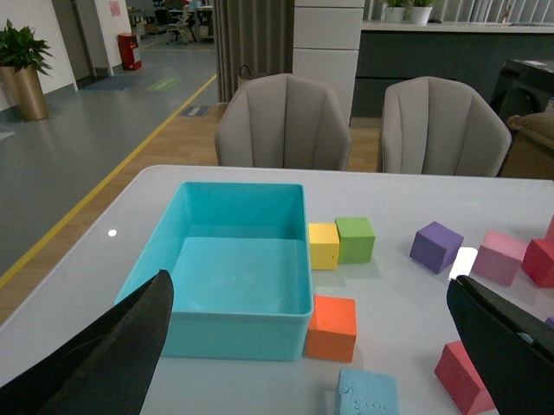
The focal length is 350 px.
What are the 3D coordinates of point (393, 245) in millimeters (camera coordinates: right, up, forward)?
(227, -63, 669)

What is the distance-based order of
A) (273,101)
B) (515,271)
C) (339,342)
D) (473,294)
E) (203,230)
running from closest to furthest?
1. (473,294)
2. (339,342)
3. (515,271)
4. (203,230)
5. (273,101)

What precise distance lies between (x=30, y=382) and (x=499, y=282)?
0.670m

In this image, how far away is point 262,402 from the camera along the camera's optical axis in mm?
408

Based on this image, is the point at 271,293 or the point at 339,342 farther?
the point at 271,293

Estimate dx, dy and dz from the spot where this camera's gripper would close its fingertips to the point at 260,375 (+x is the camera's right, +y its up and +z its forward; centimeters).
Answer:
(-2.9, -18.6, 33.5)

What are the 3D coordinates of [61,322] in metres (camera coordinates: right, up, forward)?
(-0.319, -0.163, 0.509)

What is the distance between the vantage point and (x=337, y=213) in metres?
0.766

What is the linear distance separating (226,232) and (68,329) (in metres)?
0.310

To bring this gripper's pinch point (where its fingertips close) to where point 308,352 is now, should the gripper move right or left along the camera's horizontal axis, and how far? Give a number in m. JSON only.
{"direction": "right", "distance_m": 0.033}

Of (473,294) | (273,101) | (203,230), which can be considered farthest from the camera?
(273,101)

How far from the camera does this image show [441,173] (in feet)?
4.019

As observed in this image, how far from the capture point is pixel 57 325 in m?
0.503

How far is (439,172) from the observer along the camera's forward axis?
122.3 cm

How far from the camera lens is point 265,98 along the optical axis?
3.870 feet

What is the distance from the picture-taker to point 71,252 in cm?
64.9

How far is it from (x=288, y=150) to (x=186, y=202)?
645 millimetres

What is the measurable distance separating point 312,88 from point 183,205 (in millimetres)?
680

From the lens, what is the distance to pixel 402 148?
1191 millimetres

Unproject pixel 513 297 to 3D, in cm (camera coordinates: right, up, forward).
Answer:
(38.3, -13.8, 55.2)

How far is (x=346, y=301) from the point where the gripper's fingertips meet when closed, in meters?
0.384

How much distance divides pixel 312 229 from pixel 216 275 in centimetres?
18.2

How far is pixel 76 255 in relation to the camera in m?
0.639

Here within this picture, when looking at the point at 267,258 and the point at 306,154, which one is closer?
the point at 267,258

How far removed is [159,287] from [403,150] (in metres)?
1.222

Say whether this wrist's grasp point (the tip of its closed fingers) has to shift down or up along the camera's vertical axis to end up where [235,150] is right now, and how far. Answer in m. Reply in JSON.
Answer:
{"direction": "up", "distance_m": 0.236}
